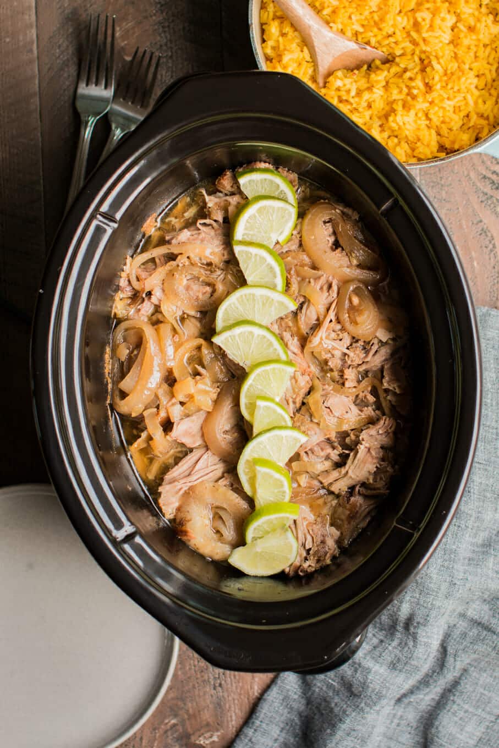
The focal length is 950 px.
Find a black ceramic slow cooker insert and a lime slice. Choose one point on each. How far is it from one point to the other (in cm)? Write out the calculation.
Black ceramic slow cooker insert: pixel (91, 427), depth ≈ 55.9 cm
Lime slice: pixel (253, 306), depth ≈ 57.8 cm
Offset in the image plane ≈ 11.9 cm
Depth offset = 57.8 − 55.9 = 1.9 cm
Distance = √(offset in the image plane² + depth offset²) = √(11.9² + 1.9²) = 12.1 cm
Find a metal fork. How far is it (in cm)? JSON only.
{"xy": [93, 91], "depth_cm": 66.4}
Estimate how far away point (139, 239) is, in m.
0.611
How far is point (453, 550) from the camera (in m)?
0.685
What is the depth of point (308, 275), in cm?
59.6
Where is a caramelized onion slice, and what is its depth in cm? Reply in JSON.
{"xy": [140, 369], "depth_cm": 59.0}
